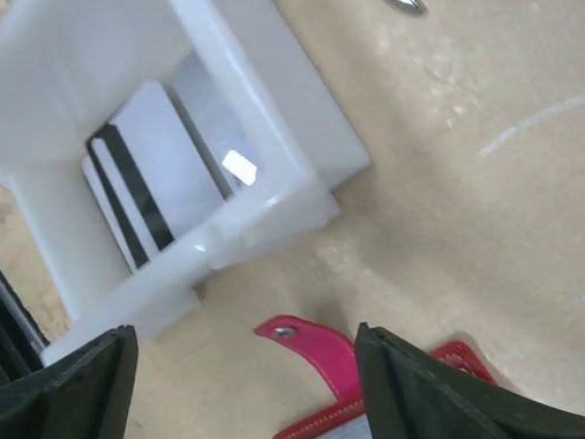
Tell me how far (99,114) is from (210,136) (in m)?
0.063

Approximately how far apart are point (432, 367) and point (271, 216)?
5.6 centimetres

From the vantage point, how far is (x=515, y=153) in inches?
6.81

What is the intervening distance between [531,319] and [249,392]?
0.428ft

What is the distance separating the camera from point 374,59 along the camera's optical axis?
0.634 feet

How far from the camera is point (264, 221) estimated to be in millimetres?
137

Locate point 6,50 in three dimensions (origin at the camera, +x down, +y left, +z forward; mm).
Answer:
(-65, 110, 184)

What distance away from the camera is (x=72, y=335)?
18.2cm

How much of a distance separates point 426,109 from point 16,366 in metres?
0.325

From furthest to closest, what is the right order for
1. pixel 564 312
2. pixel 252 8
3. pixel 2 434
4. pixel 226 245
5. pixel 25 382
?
pixel 252 8 > pixel 564 312 > pixel 226 245 > pixel 25 382 > pixel 2 434

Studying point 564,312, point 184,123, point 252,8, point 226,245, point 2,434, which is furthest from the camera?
point 184,123

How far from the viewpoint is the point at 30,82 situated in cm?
20.2

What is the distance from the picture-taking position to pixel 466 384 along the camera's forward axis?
0.093 m

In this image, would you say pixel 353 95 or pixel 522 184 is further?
pixel 353 95

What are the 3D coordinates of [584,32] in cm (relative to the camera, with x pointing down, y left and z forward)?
(-5.7, -8.9, 16.0)

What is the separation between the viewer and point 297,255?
0.219 m

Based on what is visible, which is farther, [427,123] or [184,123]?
[184,123]

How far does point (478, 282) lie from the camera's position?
0.601 ft

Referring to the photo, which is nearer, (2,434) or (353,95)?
(2,434)

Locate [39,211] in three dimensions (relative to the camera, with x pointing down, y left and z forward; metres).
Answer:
(-0.004, 0.130, 0.247)

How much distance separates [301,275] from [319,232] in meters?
0.021

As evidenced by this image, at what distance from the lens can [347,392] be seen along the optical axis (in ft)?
0.698

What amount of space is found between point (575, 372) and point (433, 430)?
4.30 inches
